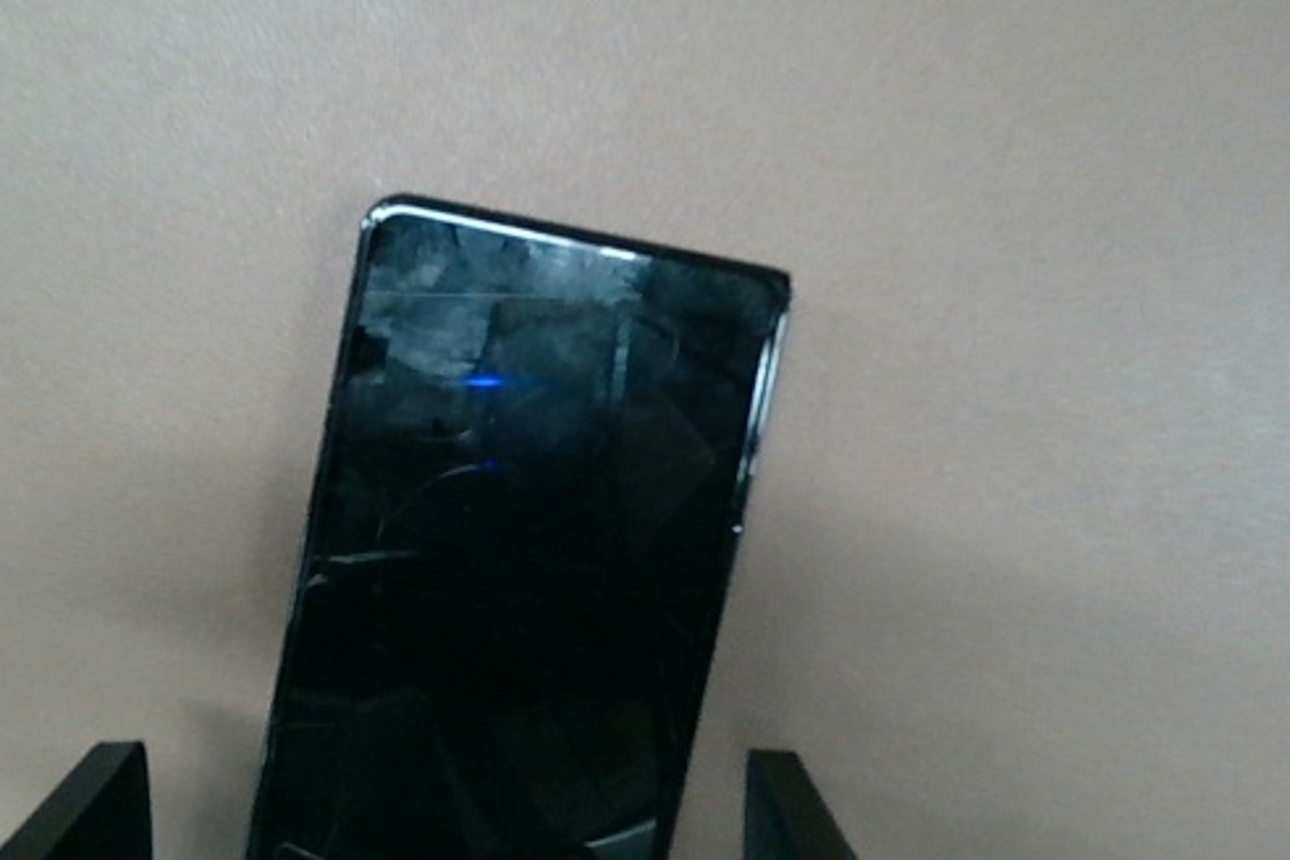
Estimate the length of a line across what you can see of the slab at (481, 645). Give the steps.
True size ≈ 7.1 cm
Edges: (294, 610), (703, 688)
Size in pixels = √((703 - 294)² + (688 - 610)²) = 416 px
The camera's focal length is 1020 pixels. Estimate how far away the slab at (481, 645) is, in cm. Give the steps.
Distance = focal length · true size / size in pixels = 1020 · 7.1 / 416 = 17.4 cm
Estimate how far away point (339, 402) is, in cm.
17.1
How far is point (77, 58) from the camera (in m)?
0.170
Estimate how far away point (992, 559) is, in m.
0.180
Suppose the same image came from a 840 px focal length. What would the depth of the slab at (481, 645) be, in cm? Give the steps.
Distance = focal length · true size / size in pixels = 840 · 7.1 / 416 = 14.3 cm
